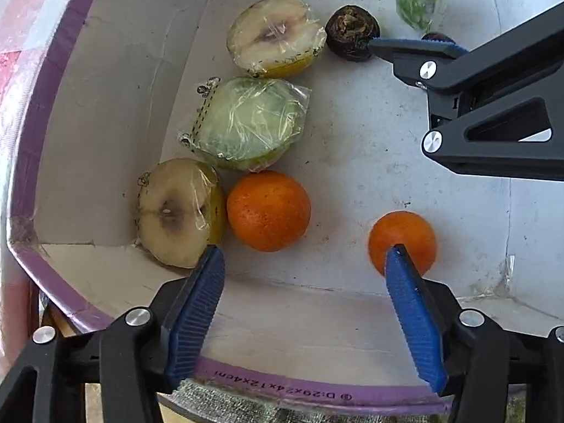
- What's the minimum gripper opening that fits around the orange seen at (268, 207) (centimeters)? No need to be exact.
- 4 centimeters
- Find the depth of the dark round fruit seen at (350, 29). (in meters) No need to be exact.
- 0.20 meters
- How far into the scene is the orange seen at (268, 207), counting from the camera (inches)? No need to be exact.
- 7 inches
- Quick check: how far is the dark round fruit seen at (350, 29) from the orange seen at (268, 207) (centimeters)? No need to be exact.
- 12 centimeters
